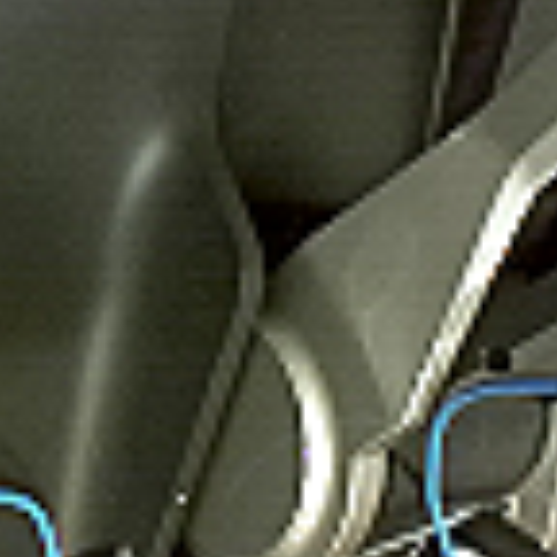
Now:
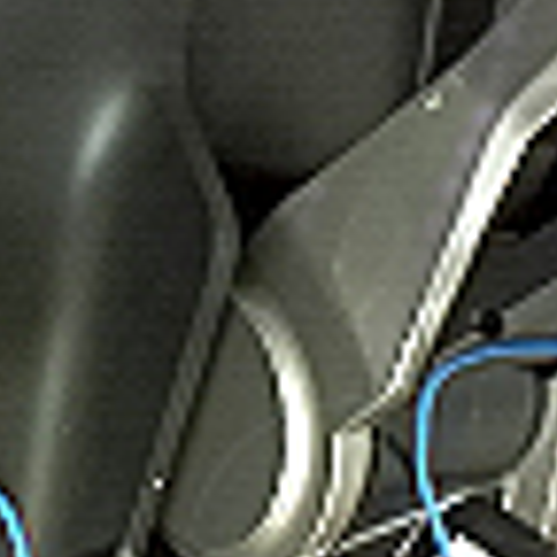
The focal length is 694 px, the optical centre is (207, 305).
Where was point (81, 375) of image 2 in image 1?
[114, 395]
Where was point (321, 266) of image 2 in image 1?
[342, 301]
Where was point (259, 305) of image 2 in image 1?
[282, 336]
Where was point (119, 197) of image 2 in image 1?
[155, 231]
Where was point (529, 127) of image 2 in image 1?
[537, 181]
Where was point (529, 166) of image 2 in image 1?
[537, 216]
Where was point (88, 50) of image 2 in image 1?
[130, 97]
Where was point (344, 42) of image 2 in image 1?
[363, 80]
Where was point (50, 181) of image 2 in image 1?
[92, 217]
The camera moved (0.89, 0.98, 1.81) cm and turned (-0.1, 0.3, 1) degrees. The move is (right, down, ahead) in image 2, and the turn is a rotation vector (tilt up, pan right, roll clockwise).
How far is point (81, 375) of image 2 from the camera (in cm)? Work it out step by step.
In image 1: (114, 395)
Lens distortion: small
Without the rotation = (114, 395) rotated by (0.1, -0.3, -1) degrees = (112, 395)
Parallax in x = 112 - 81 = 31 px
Pixels from centre = 112 - 207 = -95 px
Depth = (focal length * move right - pixels from centre * move ahead) / parallax = (694 * 0.89 - (-95) * 1.81) / 31 = (617.66 - (-171.95)) / 31 = 789.61 / 31 = 25.5 cm
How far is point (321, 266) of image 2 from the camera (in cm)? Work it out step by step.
In image 1: (342, 301)
Lens distortion: small
Without the rotation = (342, 301) rotated by (0.1, -0.3, -1) degrees = (338, 297)
Parallax in y = 297 - 266 = 31 px
Pixels from centre = 297 - 305 = -8 px
Depth = (focal length * move down - pixels from centre * move ahead) / parallax = (694 * 0.98 - (-8) * 1.81) / 31 = (680.12 - (-14.48)) / 31 = 694.6 / 31 = 22.4 cm
